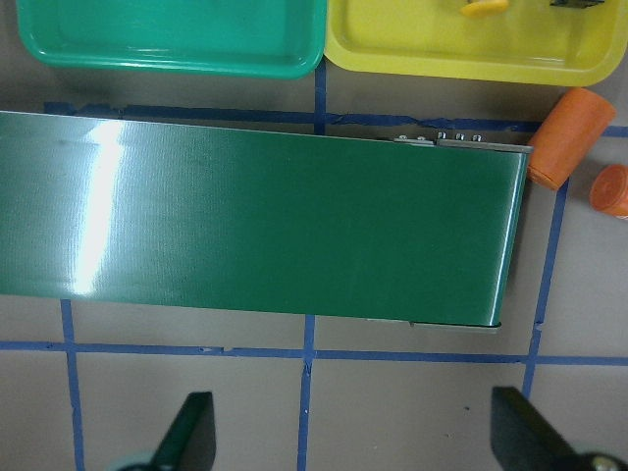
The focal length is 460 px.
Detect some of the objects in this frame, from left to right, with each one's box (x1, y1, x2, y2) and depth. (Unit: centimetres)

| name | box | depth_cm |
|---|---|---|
| green plastic tray | [18, 0, 326, 78] | 39.4 |
| yellow plastic tray | [326, 0, 628, 86] | 40.4 |
| orange cylinder | [528, 88, 616, 190] | 38.7 |

